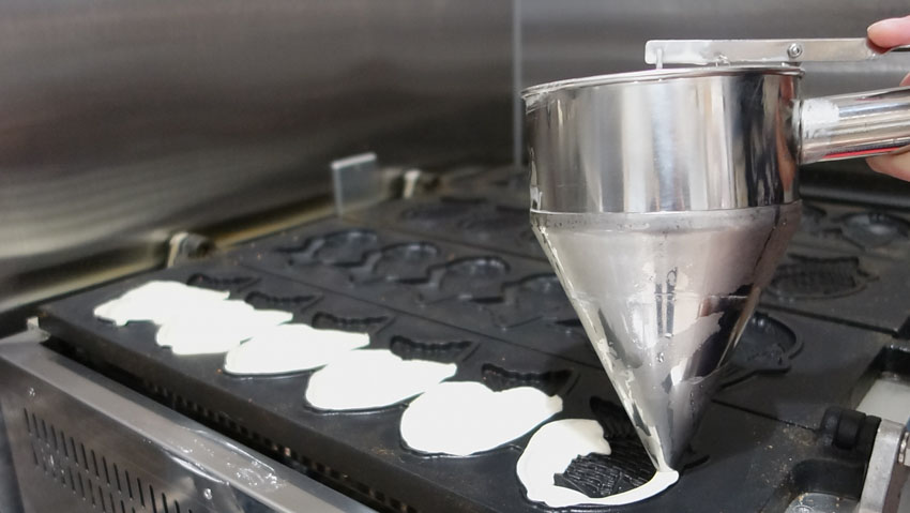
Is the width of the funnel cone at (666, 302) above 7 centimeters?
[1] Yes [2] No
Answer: 1
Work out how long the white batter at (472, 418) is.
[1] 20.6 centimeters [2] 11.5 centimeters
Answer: 2
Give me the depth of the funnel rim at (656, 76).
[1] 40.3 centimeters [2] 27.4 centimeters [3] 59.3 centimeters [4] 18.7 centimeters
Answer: 3
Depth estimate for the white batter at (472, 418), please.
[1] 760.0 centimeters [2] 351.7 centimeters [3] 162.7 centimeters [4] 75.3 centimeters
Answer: 4
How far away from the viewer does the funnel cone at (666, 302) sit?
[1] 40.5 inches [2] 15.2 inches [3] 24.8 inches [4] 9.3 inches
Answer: 3
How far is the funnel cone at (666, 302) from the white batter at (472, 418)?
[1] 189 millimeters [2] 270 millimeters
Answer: 1
